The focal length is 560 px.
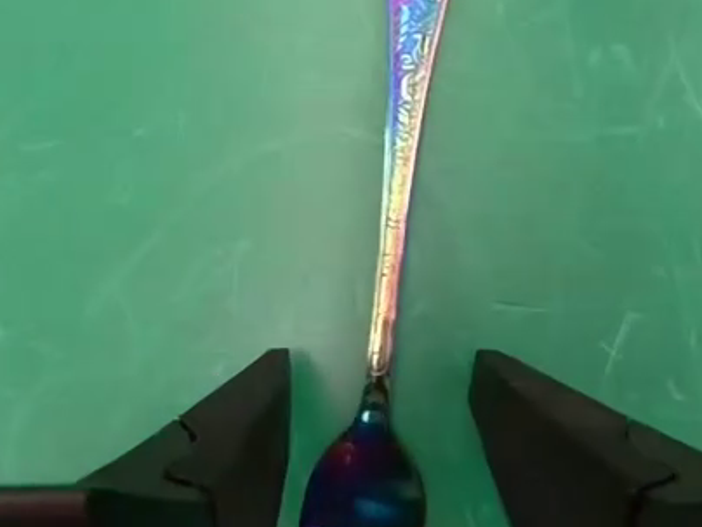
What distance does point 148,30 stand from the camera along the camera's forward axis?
0.382ft

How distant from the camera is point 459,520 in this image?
95 millimetres

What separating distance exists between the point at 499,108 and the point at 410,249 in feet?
0.103

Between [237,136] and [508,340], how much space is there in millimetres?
64

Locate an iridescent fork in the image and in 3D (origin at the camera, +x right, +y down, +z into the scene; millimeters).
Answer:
(402, 166), at (9, -18, 106)

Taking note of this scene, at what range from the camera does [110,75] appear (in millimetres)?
116

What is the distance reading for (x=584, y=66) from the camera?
10.6 centimetres

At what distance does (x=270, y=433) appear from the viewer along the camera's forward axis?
0.083 metres

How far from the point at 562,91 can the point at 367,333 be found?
2.26 inches

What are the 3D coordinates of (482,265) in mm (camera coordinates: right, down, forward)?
(23, 0, 102)

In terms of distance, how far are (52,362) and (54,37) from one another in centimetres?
6.9

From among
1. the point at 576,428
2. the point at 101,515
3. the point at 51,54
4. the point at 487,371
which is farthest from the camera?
the point at 51,54

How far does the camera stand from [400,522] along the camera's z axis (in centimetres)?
9.2

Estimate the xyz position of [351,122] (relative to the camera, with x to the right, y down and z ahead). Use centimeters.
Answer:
(0.0, -2.7, 10.9)

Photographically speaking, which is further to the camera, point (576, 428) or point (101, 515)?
point (576, 428)

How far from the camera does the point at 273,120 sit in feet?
0.363

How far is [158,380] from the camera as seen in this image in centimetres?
10.4

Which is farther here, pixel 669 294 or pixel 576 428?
pixel 669 294
